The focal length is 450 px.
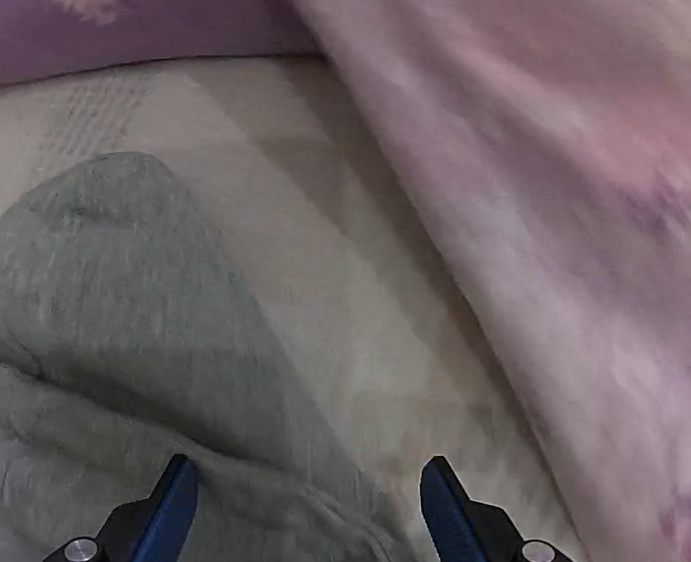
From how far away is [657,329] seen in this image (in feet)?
0.339

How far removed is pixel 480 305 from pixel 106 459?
12.7 centimetres

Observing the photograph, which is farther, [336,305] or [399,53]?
[336,305]

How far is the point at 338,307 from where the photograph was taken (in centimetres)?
16.0

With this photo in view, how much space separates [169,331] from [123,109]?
0.441 feet

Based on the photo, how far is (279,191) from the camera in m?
0.176

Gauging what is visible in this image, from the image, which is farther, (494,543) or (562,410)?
(562,410)

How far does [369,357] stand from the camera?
0.154 m

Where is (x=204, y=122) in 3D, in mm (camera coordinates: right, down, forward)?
(-62, -74, 189)

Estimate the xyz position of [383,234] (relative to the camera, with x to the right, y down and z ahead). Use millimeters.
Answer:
(14, -17, 167)

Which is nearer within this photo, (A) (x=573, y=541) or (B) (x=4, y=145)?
(A) (x=573, y=541)

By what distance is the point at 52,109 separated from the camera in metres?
0.205

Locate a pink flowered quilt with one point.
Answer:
[635, 182]

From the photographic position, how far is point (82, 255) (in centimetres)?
14.4

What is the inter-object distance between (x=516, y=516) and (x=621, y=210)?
4.06 inches

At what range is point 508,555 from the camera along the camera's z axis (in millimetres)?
71

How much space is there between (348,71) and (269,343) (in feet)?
0.296

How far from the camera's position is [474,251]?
0.415 ft
